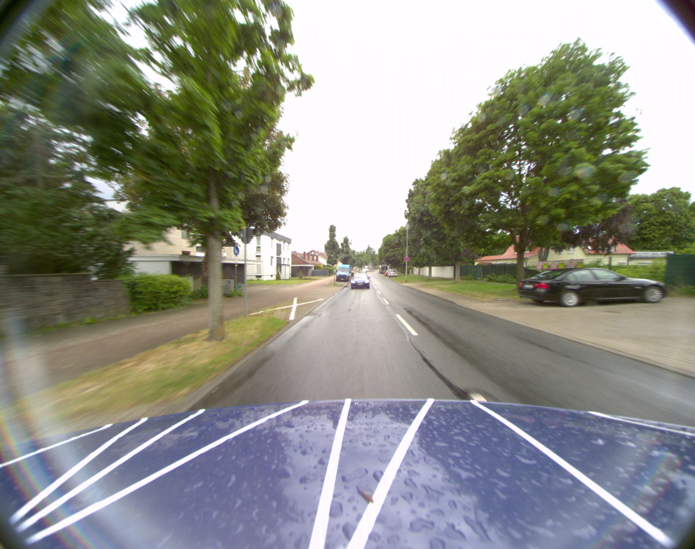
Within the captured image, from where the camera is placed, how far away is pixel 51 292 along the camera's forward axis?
19.9 ft

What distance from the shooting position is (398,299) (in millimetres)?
15666

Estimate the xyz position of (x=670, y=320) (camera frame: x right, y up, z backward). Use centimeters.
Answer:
(941, -127, -714)

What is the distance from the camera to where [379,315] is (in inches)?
383

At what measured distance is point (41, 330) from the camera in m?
5.86

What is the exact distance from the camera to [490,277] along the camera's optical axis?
82.2 feet

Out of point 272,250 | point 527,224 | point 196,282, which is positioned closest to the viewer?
point 527,224

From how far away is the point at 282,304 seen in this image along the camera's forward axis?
41.5 feet

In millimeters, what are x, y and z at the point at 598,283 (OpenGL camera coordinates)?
(9125, -216, -8927)

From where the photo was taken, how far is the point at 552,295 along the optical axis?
29.4 ft

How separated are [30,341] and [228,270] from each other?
58.6ft

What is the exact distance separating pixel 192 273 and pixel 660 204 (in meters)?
72.7

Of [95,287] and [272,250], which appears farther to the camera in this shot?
[272,250]

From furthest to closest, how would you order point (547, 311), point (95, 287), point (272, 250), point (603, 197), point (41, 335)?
1. point (272, 250)
2. point (603, 197)
3. point (547, 311)
4. point (95, 287)
5. point (41, 335)

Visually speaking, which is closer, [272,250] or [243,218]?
[243,218]

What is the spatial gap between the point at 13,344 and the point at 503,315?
537 inches

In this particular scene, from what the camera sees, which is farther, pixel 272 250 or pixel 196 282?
pixel 272 250

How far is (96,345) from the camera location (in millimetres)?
5293

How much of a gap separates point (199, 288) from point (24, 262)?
9.39 meters

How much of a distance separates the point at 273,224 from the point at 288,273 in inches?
924

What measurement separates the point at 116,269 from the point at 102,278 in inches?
18.7

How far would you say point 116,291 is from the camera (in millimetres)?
7833

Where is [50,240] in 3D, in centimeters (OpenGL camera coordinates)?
(-807, 100, -660)
